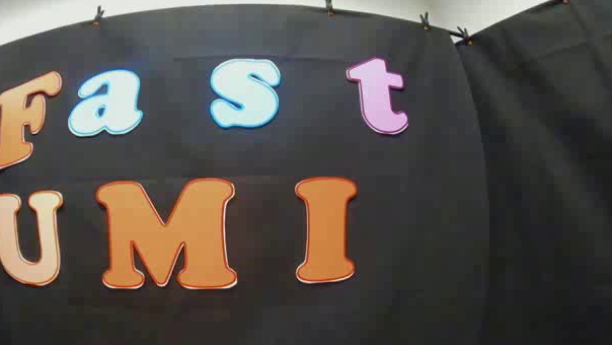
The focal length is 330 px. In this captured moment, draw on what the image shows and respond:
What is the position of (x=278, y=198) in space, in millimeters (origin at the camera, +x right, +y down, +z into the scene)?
(-69, 73, 825)

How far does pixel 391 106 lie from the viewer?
963 mm

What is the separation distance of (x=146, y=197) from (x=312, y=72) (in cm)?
60.4

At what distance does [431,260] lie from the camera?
86.5 cm

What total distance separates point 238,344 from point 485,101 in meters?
1.157

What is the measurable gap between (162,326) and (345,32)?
1.126 m

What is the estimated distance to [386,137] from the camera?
92.8 cm

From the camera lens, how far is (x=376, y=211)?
0.868 meters

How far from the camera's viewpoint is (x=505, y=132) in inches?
36.99

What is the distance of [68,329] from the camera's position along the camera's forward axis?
2.104 feet

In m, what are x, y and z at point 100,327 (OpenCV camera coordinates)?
(-0.543, 0.450, 0.663)

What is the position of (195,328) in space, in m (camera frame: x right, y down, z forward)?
(-0.276, 0.441, 0.710)

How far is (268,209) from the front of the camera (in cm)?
81.4

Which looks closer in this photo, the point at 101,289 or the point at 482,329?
the point at 101,289

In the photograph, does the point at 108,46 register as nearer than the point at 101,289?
No

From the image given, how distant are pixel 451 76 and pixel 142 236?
1127 mm

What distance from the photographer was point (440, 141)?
3.165 feet

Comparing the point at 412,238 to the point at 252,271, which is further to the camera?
the point at 412,238

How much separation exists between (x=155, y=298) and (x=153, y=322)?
0.074 m

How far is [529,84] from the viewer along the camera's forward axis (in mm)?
868

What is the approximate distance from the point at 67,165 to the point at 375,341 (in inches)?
40.41
